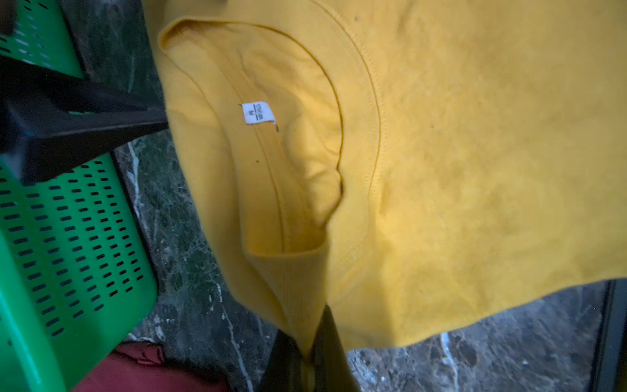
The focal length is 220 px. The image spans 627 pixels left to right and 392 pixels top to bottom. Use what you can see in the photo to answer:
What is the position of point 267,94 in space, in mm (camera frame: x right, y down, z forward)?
(-25, -53, 130)

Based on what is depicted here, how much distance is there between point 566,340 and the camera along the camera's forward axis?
0.120 metres

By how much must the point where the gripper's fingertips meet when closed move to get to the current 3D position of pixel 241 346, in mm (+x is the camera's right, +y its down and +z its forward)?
(-62, 82, 104)

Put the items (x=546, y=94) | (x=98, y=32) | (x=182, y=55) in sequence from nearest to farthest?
(x=546, y=94) → (x=182, y=55) → (x=98, y=32)

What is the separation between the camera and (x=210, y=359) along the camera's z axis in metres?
0.215

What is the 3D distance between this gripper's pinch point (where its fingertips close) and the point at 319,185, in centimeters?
6.2

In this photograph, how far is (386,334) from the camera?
0.136 m

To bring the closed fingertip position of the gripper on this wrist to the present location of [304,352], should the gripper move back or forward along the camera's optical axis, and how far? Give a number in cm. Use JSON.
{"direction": "back", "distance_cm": 2.6}

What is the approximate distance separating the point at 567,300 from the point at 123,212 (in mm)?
323

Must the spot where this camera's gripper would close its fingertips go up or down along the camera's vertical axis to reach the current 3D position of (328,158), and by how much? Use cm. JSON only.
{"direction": "up", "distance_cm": 6.9}

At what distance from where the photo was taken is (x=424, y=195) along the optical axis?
12.3 cm

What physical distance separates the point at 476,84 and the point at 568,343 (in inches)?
5.54

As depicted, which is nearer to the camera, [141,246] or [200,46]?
[200,46]

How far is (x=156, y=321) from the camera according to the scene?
234mm

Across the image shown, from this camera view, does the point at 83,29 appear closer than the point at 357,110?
No

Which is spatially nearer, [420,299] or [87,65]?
[420,299]

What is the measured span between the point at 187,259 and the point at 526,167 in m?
0.252

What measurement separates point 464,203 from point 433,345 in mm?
91

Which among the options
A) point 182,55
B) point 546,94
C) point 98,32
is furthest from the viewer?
point 98,32

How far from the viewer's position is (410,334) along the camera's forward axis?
13.5 cm

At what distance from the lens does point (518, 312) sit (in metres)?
0.125

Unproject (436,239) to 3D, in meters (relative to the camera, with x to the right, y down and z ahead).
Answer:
(0.072, 0.026, 0.125)

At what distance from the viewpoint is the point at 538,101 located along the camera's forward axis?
0.106m

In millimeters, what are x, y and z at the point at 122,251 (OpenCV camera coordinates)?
(-163, 49, 191)

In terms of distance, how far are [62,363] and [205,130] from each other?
15.6 cm

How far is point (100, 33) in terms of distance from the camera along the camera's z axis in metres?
0.200

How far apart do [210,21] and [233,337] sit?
0.230 metres
